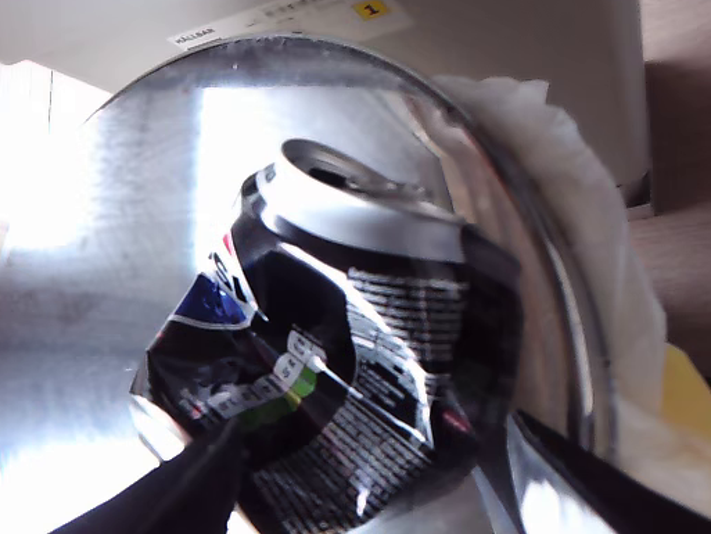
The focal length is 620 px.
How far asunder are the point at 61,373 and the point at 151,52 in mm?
190

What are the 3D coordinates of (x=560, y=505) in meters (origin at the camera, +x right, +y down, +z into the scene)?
(0.034, 0.039, 0.101)

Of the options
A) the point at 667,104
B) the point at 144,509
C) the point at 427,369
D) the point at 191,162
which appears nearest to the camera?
the point at 144,509

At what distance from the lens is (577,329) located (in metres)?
0.17

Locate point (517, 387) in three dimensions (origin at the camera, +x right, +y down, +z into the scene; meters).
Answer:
(0.047, 0.035, 0.181)

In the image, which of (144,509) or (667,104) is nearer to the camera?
(144,509)

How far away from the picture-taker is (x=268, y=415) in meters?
0.17

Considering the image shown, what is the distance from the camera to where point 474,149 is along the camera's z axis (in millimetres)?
198

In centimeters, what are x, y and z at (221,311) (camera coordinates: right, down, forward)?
(-4.1, 1.3, 18.9)

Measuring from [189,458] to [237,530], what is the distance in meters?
0.06

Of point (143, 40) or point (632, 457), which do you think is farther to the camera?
point (143, 40)

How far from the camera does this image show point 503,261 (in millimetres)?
187

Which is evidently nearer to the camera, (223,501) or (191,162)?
(223,501)

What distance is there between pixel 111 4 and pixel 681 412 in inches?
12.06

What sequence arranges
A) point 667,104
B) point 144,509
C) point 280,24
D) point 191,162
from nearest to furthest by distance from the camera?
point 144,509 < point 191,162 < point 280,24 < point 667,104

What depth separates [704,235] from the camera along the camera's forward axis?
740 millimetres

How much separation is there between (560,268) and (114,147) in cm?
20.4

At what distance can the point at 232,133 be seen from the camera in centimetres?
25.2

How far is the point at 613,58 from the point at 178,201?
0.30 metres

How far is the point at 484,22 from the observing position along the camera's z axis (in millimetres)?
359

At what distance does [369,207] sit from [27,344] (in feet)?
0.70

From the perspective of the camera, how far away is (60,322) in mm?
282

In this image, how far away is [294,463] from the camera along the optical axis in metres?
0.16
